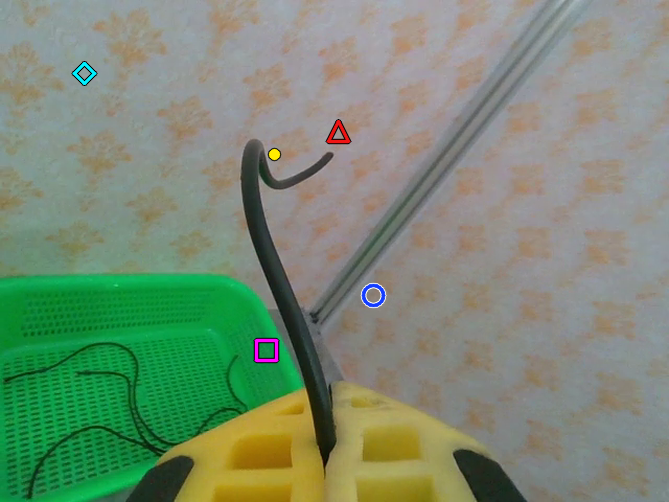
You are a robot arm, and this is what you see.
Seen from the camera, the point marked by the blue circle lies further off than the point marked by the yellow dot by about 27.5 cm.
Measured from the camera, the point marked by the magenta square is 62.3 cm away.
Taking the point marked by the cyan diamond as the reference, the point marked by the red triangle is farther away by 19.5 cm.
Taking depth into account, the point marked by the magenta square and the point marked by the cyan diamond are 42.2 cm apart.
